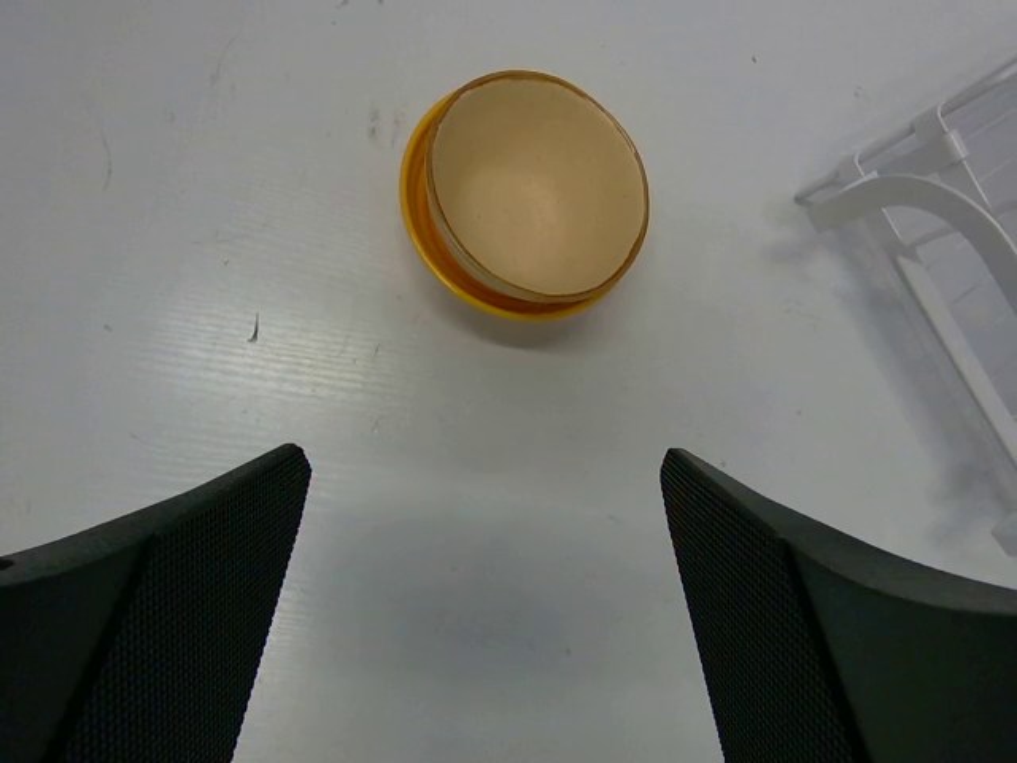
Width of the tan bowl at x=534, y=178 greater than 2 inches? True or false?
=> true
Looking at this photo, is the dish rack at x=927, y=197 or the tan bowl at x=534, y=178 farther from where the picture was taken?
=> the tan bowl
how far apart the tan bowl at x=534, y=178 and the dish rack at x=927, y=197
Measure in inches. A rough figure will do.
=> 7 inches
